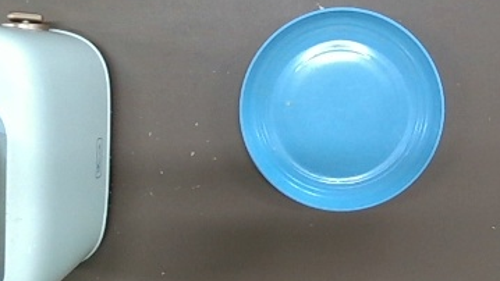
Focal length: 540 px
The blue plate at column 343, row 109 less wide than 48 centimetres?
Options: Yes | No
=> Yes
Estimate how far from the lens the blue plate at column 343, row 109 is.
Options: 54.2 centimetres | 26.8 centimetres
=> 54.2 centimetres
